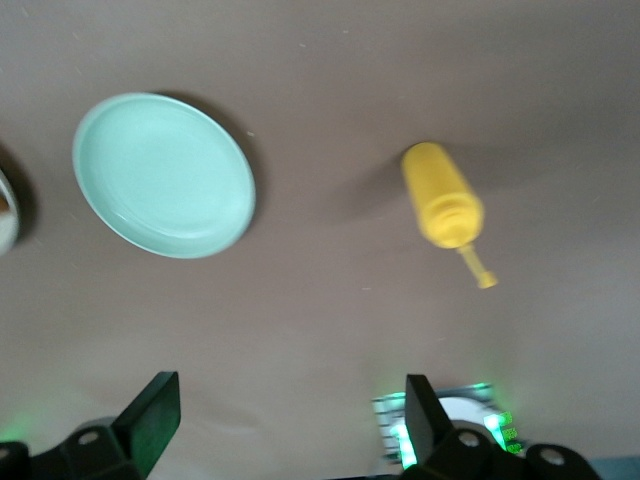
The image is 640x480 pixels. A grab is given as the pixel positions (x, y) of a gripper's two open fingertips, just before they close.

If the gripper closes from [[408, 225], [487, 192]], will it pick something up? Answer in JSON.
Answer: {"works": true}

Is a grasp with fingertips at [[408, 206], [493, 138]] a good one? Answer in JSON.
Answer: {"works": false, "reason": "slips"}

